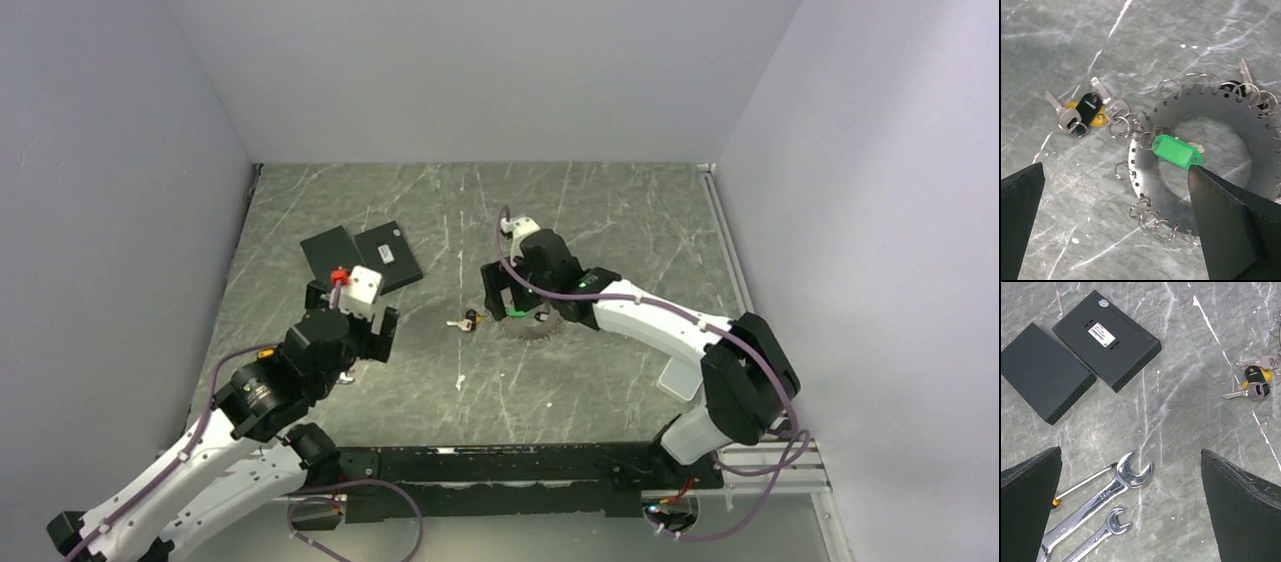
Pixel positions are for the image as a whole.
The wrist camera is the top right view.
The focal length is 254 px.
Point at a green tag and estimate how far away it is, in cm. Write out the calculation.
Position in the image: (1176, 150)
Edges: (1152, 140), (1200, 163)
Size in pixels = √((1200 − 1152)² + (163 − 140)²) = 53 px
Actual size ≈ 5.0 cm
Distance from the camera = focal length × actual size / size in pixels = 254 × 5.0 / 53 = 24.0 cm
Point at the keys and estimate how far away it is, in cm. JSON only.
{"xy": [1081, 114], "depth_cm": 25.6}
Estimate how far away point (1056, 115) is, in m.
0.27
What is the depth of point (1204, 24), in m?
0.24
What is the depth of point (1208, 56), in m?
0.24
